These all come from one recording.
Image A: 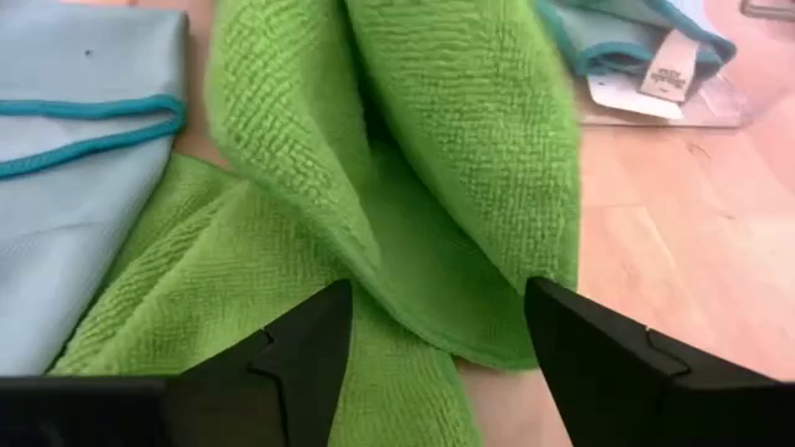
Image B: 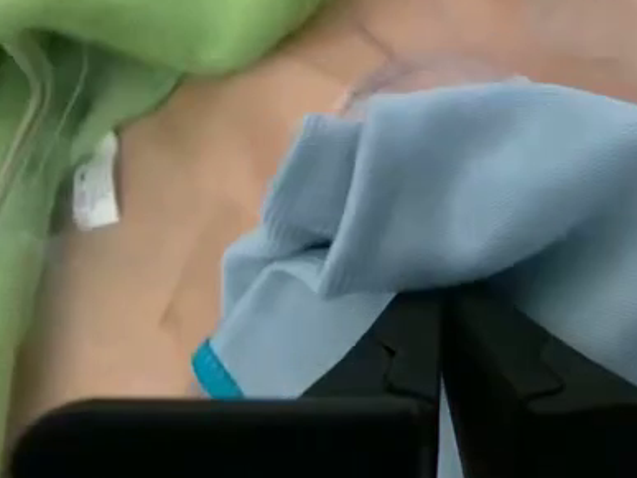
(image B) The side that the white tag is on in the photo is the left.
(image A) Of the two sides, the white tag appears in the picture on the right.
